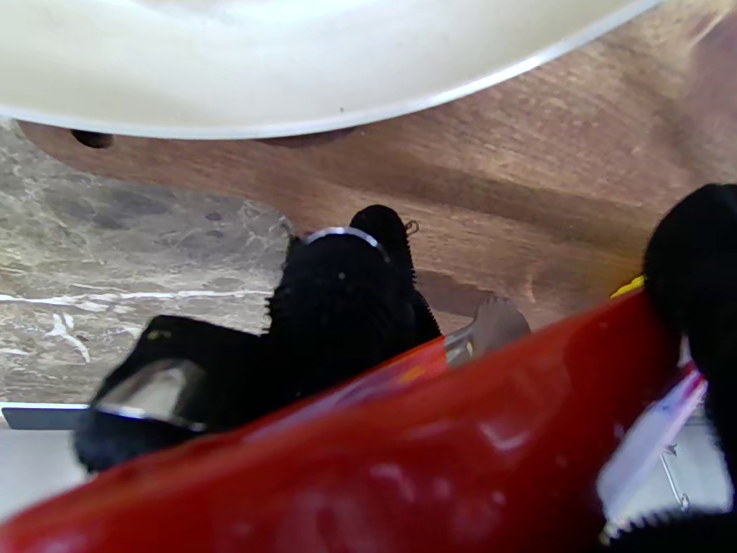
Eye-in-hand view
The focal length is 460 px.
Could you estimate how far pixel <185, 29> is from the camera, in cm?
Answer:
10.0
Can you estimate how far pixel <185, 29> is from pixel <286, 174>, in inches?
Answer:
2.1
